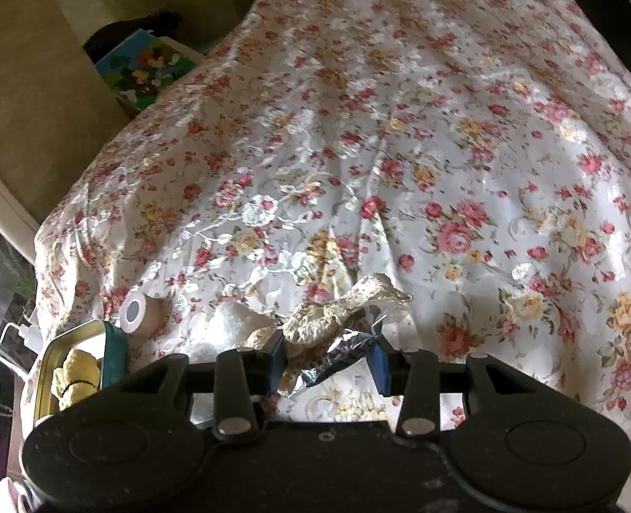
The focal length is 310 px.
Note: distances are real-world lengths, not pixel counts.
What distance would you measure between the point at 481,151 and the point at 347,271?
0.571 feet

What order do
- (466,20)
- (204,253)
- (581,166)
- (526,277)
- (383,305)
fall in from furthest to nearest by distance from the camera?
(466,20)
(204,253)
(581,166)
(526,277)
(383,305)

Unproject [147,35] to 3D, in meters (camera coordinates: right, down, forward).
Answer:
(-0.487, -0.626, 0.631)

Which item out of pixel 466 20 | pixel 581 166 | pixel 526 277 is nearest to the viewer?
pixel 526 277

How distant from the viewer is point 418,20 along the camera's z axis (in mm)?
412

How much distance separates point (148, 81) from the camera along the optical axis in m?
0.634

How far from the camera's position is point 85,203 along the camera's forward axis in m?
0.365

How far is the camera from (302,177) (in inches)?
12.72

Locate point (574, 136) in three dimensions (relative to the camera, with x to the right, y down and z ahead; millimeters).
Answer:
(251, -118, 211)

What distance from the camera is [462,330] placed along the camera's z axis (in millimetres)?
189

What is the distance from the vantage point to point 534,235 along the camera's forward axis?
194 mm

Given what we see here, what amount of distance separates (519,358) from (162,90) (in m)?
0.878

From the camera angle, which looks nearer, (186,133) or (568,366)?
(568,366)

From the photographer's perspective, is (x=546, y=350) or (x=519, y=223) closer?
(x=546, y=350)

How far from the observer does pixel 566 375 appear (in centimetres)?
13.1

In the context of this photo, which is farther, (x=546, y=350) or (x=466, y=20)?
(x=466, y=20)

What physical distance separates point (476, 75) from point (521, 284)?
31.1 centimetres

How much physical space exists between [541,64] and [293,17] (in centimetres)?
47.1

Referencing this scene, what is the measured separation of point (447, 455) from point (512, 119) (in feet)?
1.125

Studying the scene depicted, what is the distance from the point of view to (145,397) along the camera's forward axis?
6.0cm

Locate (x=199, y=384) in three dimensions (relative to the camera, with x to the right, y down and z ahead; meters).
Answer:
(-0.036, 0.039, 0.085)

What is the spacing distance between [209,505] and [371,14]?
65.1 centimetres

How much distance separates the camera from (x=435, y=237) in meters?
0.231
